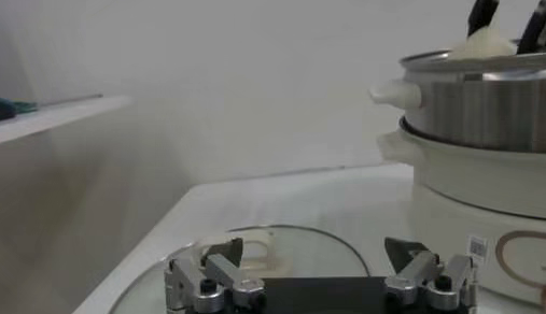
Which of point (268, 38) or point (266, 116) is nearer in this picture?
point (268, 38)

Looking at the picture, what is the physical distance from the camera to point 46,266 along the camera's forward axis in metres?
0.91

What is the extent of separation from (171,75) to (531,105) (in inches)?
24.77

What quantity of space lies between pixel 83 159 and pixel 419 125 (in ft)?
2.38

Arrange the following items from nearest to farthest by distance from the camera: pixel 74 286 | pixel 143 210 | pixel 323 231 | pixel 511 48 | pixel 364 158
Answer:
1. pixel 511 48
2. pixel 323 231
3. pixel 364 158
4. pixel 143 210
5. pixel 74 286

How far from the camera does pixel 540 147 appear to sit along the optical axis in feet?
0.81

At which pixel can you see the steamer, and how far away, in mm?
[530, 100], 242 mm

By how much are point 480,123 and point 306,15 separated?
0.46 meters

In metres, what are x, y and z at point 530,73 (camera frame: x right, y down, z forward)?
(0.183, -0.059, 0.238)

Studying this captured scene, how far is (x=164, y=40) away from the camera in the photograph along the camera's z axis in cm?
70.3

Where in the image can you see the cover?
(273, 242)

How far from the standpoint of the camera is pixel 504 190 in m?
0.28

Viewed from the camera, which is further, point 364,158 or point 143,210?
point 143,210

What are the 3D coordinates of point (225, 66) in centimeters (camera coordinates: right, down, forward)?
(-9.1, -17.8, 70.1)

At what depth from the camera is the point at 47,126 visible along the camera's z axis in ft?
1.49

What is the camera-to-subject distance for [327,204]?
57.4 cm

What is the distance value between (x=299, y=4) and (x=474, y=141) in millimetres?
467

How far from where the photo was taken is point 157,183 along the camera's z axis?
79.7cm

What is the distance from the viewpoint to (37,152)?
0.81 meters
